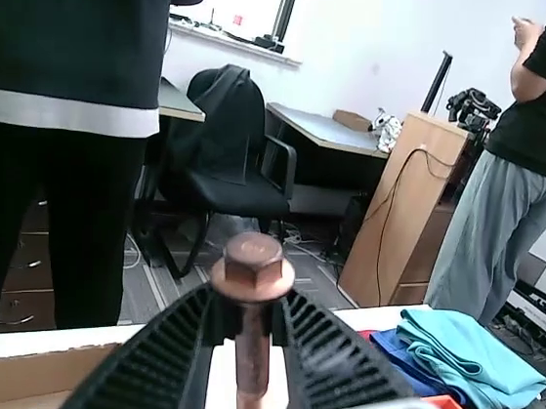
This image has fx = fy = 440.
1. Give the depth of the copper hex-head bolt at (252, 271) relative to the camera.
12cm
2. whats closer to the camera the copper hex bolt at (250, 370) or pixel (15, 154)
the copper hex bolt at (250, 370)
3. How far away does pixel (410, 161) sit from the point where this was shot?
218cm
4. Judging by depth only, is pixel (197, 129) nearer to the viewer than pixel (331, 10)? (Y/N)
Y
